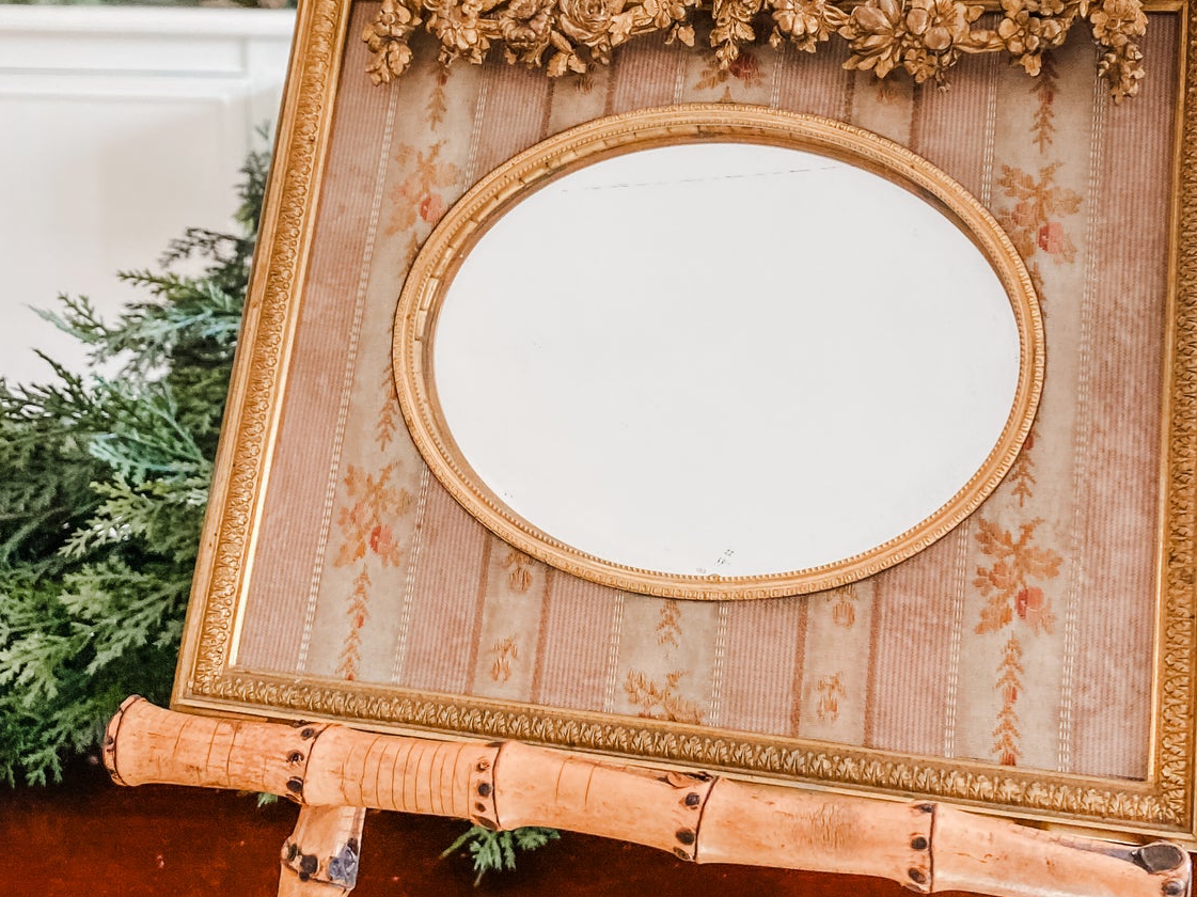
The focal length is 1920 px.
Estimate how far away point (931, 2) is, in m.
0.66
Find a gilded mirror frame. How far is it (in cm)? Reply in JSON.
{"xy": [659, 740], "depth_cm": 63.2}
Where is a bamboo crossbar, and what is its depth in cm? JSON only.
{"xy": [655, 806], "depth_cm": 60.6}
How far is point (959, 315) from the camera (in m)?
0.65
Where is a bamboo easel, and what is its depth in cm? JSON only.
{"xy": [698, 796], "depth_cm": 60.4}
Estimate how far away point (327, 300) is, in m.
0.69
